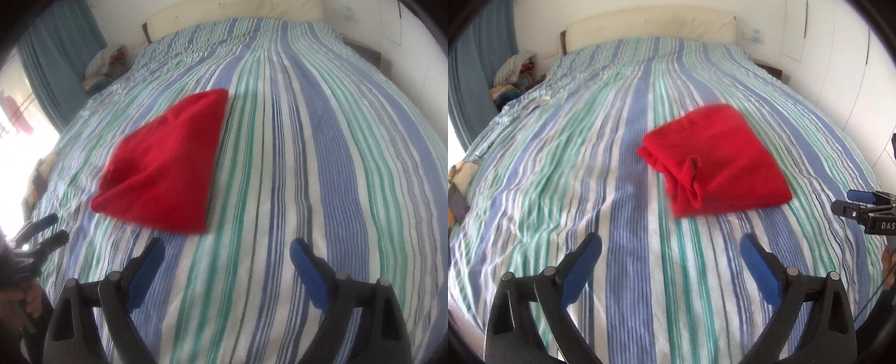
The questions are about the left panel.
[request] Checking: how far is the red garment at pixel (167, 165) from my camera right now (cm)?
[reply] 18.4 cm
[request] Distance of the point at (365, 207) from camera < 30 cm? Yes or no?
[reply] Yes
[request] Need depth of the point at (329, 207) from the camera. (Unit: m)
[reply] 0.160 m
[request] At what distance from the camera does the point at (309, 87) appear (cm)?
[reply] 26.9 cm
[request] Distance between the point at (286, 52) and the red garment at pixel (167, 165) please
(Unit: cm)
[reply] 63.1 cm
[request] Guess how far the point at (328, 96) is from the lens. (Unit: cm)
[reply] 24.6 cm
